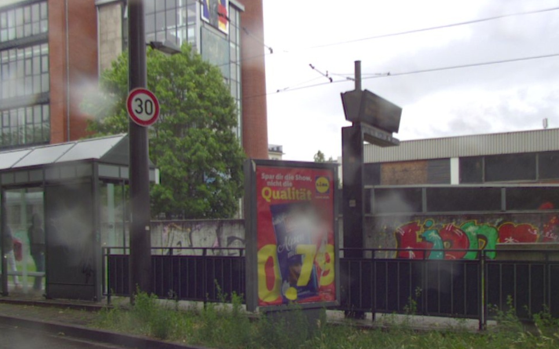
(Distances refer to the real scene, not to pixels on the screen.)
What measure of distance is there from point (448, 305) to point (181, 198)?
26509mm

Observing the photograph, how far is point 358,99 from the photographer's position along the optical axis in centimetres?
835

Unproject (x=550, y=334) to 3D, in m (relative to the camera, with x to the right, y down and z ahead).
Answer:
(3.16, 1.81, 6.67)

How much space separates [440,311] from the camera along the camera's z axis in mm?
7231

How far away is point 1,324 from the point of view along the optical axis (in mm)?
9889

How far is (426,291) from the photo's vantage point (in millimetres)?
7427

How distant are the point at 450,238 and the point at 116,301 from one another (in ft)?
36.0

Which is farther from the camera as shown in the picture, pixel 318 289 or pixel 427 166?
pixel 427 166

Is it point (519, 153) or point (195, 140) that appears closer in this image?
point (519, 153)

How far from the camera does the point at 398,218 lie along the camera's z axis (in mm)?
17283

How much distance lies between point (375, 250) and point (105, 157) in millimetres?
5498

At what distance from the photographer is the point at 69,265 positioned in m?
10.7

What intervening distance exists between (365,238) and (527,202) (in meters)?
16.1

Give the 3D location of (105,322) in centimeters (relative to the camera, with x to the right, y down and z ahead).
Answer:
(-264, 217, 853)

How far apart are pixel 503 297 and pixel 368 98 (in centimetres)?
319

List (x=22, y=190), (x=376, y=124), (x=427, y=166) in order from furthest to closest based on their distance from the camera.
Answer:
(x=427, y=166) > (x=22, y=190) > (x=376, y=124)

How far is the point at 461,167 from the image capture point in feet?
75.9

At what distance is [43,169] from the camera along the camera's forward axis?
11.2m

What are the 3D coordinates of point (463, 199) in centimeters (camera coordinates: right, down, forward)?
(535, 72, 1695)

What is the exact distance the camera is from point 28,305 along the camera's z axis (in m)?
10.9

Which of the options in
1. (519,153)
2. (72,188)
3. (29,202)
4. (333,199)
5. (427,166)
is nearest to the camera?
(333,199)

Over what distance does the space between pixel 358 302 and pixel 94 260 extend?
5092mm

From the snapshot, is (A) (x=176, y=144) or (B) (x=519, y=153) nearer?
(B) (x=519, y=153)
